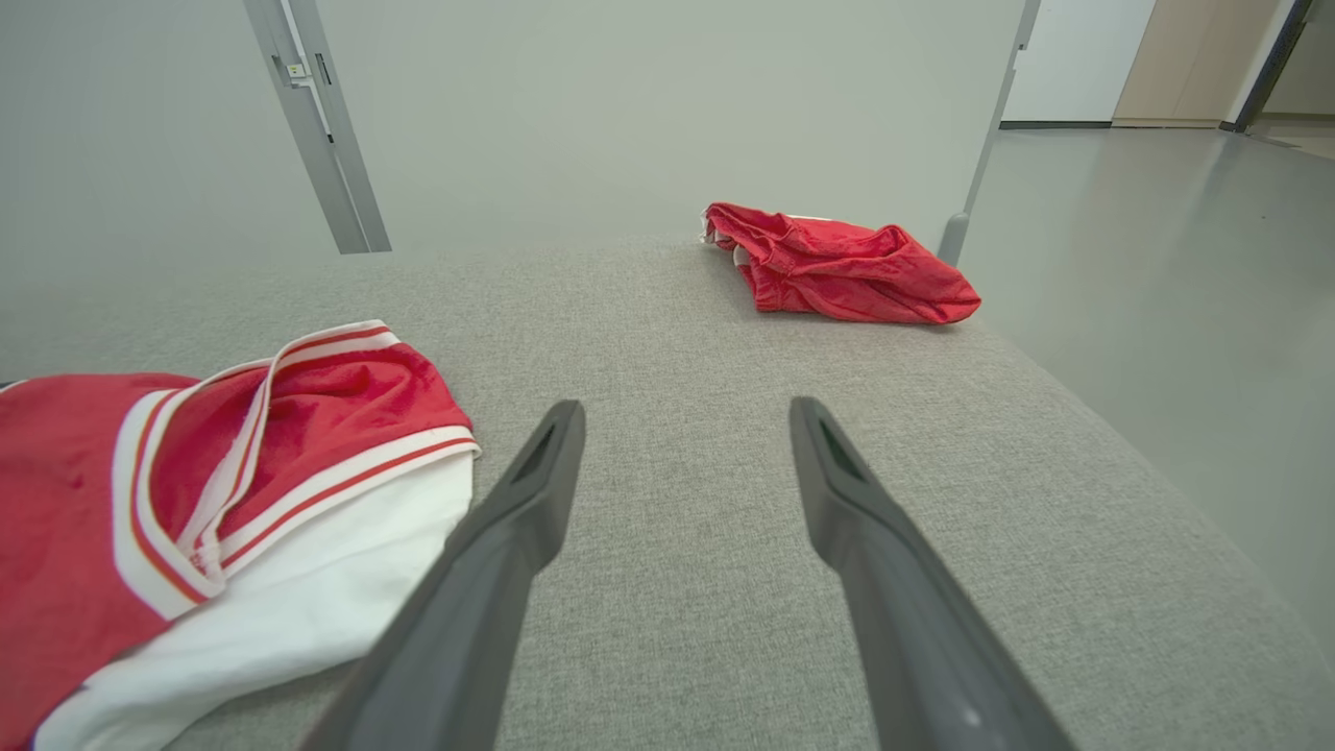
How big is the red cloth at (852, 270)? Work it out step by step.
Real span ≈ 16.2 cm
Endpoints: (734, 255), (971, 286)
Apparent span = √((971 − 734)² + (286 − 255)²) = 239 px
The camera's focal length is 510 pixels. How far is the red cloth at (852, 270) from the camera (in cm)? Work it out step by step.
Depth = focal length × real span ÷ apparent span = 510 × 16.2 ÷ 239 = 34.6 cm
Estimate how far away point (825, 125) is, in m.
0.777
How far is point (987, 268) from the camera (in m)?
1.815
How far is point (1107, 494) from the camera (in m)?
0.236
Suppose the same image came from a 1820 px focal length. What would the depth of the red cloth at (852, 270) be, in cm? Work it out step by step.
Depth = focal length × real span ÷ apparent span = 1820 × 16.2 ÷ 239 = 123.4 cm
